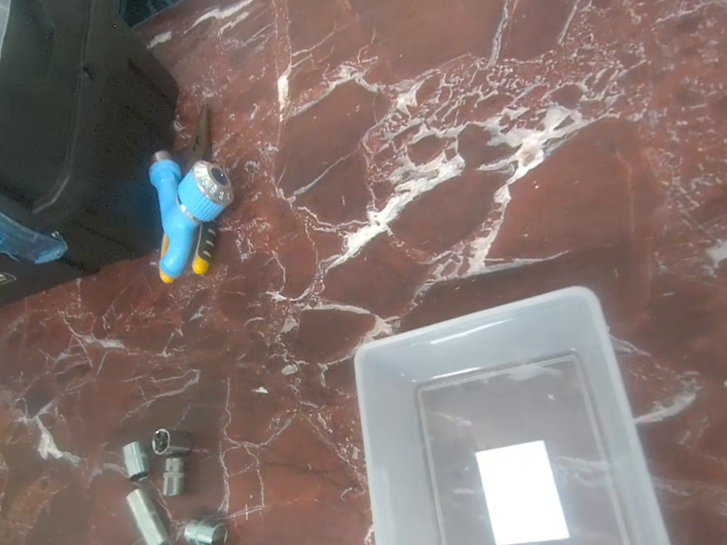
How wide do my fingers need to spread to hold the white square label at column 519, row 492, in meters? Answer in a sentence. The physical width of the white square label at column 519, row 492 comes out to 0.036 meters.
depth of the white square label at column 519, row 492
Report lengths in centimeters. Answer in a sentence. Looking through the camera, the white square label at column 519, row 492 is about 26.0 centimeters away.
